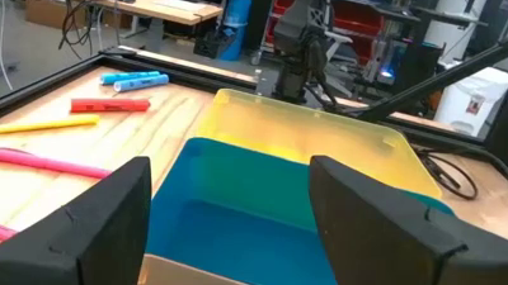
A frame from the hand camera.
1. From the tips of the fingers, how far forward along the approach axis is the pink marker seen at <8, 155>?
about 29 centimeters
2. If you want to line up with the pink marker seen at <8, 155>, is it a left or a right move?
left
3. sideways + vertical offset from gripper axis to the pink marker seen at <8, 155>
left by 21 centimeters, down by 14 centimeters
